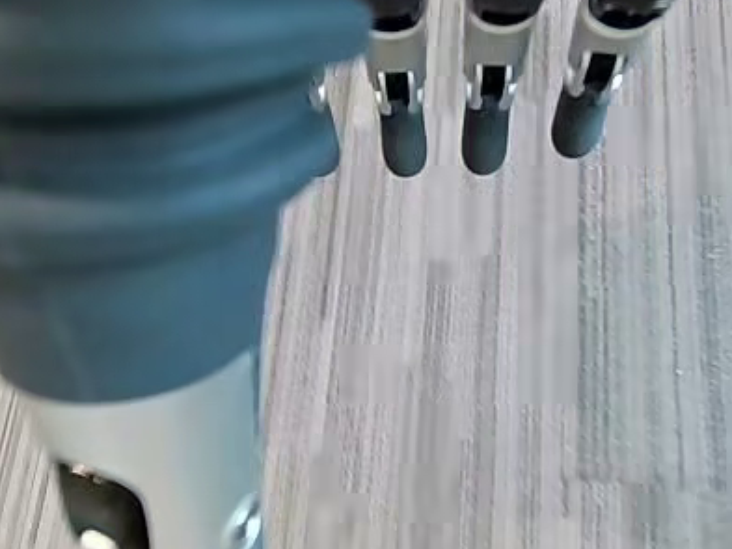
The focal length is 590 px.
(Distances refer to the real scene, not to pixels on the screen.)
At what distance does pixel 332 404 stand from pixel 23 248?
724 millimetres

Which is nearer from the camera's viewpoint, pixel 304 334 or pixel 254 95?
pixel 254 95

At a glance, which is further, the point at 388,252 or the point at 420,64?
the point at 388,252

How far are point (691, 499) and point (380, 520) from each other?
32.2 centimetres

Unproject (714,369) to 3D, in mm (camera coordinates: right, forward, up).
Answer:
(335, 555, -92)

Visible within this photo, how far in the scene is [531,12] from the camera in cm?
12.0

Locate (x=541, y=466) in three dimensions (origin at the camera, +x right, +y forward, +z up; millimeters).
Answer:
(183, 600, -200)

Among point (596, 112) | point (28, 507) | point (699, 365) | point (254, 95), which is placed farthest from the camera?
point (28, 507)

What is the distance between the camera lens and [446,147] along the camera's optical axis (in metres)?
0.777

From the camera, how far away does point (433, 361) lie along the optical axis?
69.4 centimetres

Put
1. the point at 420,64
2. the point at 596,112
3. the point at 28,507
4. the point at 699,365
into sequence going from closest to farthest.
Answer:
the point at 420,64
the point at 596,112
the point at 699,365
the point at 28,507

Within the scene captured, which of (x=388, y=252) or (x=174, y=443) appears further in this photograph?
(x=388, y=252)

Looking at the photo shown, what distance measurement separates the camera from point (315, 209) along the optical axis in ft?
2.828

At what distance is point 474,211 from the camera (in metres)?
0.727

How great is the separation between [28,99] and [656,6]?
0.115 m

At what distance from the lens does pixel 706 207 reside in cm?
60.2

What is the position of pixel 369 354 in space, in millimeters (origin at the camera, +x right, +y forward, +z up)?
(6, 739, -104)

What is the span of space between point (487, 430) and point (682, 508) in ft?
0.640

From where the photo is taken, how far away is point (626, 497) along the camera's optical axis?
555 mm

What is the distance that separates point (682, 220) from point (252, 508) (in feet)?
2.111

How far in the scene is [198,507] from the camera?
0.061 m

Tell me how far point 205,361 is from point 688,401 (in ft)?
2.001

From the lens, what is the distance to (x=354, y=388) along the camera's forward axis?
0.736 m
